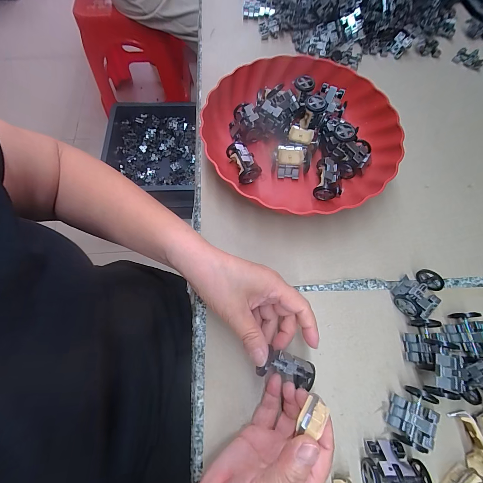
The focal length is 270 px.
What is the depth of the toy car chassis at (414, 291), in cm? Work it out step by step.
Edges: (391, 288), (443, 287)
Physical span ~ 5.8 cm
Span in the image = sqrt((443 - 391)**2 + (288 - 287)**2) = 52 px
Distance from the camera = focal length * physical span / span in the image = 270 * 5.8 / 52 = 30.1 cm
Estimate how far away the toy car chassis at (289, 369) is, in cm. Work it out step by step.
Edges: (256, 366), (313, 385)
Physical span ~ 5.3 cm
Span in the image = sqrt((313 - 256)**2 + (385 - 366)**2) = 60 px
Distance from the camera = focal length * physical span / span in the image = 270 * 5.3 / 60 = 23.9 cm
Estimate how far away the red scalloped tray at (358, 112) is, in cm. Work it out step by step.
Edges: (200, 132), (404, 133)
Physical span ~ 27.6 cm
Span in the image = sqrt((404 - 200)**2 + (133 - 132)**2) = 204 px
Distance from the camera = focal length * physical span / span in the image = 270 * 27.6 / 204 = 36.5 cm
